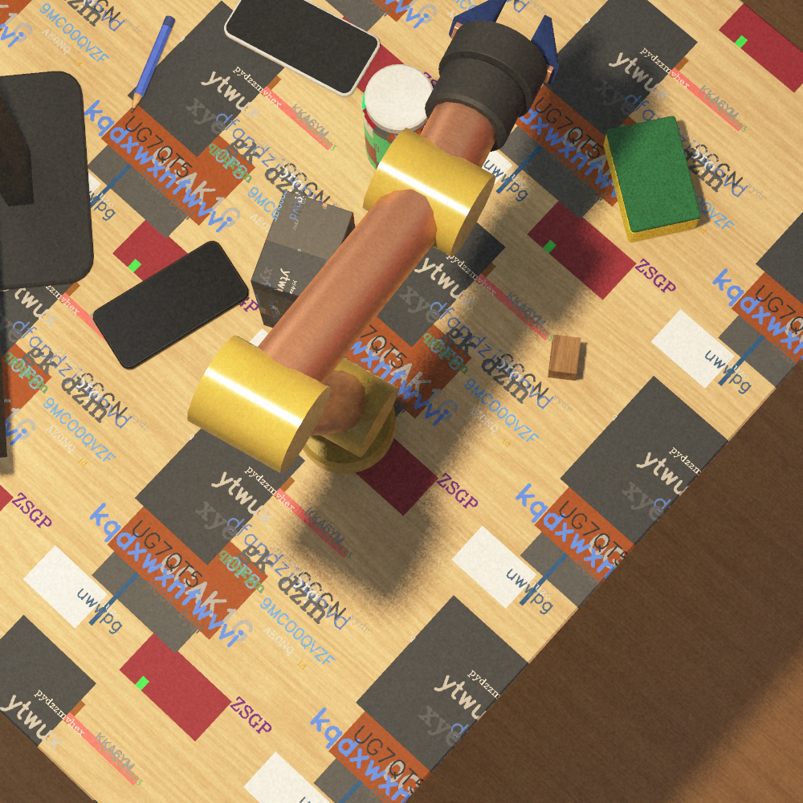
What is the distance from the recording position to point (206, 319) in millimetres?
2064

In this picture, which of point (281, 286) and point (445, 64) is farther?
point (281, 286)

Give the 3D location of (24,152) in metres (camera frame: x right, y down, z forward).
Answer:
(-0.367, -0.243, 2.062)

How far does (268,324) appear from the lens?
2058 millimetres

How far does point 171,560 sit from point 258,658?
0.126 meters

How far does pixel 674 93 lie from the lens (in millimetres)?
2117

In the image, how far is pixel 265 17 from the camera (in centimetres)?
213.0

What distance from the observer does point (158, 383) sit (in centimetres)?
205.9

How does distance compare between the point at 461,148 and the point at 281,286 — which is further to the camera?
the point at 281,286

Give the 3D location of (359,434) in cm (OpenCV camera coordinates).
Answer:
(-3.8, 3.0, 190.7)

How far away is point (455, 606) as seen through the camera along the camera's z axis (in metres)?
2.010

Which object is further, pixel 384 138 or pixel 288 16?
pixel 288 16

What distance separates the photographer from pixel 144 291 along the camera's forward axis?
2071 millimetres

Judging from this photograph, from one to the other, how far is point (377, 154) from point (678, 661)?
112.9 cm

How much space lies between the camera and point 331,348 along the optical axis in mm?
1576

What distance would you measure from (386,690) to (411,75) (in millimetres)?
576

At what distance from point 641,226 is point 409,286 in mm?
233
